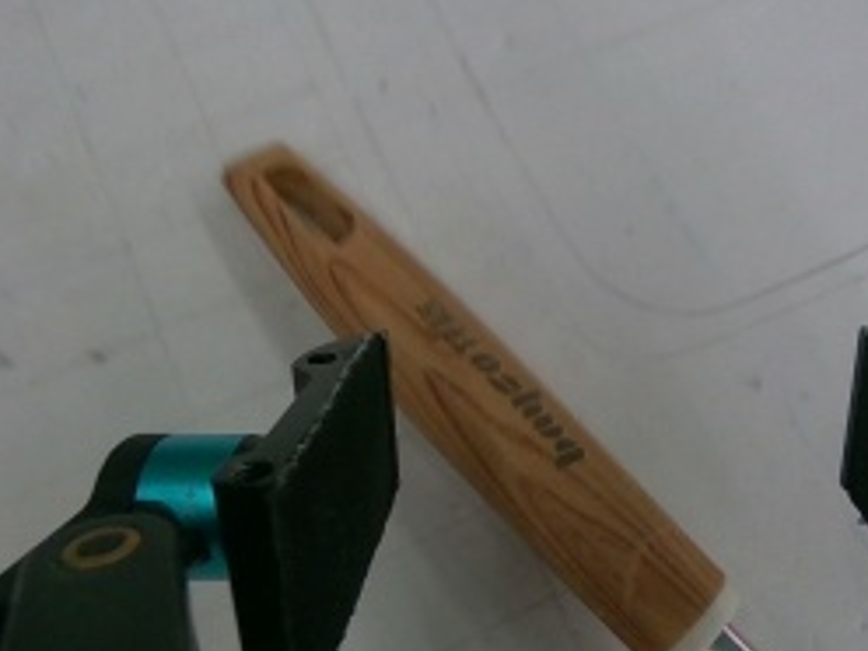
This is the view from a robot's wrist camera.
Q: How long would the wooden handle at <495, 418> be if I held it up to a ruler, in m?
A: 0.118 meters end to end.
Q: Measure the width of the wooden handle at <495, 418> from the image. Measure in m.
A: It's about 0.020 meters across.
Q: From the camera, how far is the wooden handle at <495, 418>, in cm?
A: Roughly 12.7 centimeters from the viewpoint.
